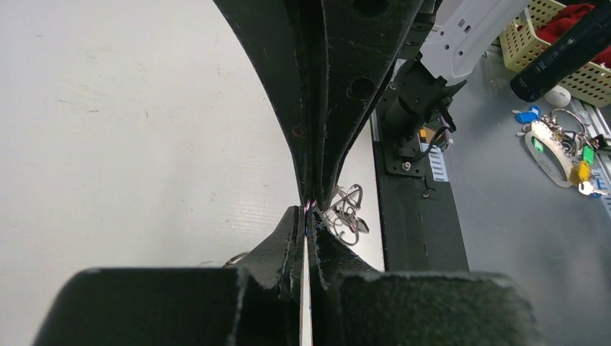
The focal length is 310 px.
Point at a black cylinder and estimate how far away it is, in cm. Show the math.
Position in the image: (584, 41)
Endpoints: (557, 40), (578, 67)
Span in the image = √((578 - 557)² + (67 - 40)²) = 34 px
Actual span ≈ 6.5 cm
Distance = focal length · actual span / span in the image = 310 · 6.5 / 34 = 59.3 cm
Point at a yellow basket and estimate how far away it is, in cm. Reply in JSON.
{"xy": [586, 83], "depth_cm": 68.1}
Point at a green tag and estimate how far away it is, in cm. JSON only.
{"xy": [589, 151], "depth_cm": 63.3}
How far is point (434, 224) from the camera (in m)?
0.473
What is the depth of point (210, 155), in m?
0.439
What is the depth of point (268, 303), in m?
0.045
